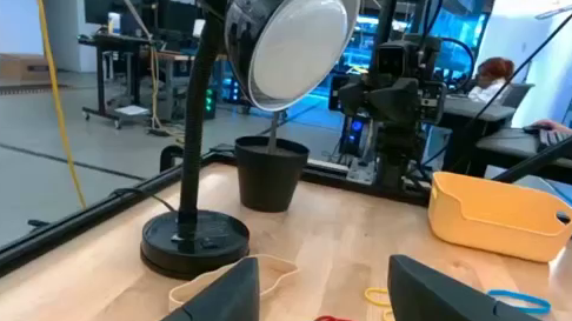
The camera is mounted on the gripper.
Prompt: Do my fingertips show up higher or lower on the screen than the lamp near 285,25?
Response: lower

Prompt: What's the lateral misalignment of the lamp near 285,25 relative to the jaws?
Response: 0.5 in left

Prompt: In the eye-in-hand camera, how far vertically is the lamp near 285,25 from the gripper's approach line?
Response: 3.2 in up

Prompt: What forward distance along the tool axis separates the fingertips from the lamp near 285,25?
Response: 8.3 in

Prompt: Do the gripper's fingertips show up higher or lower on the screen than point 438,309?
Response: higher

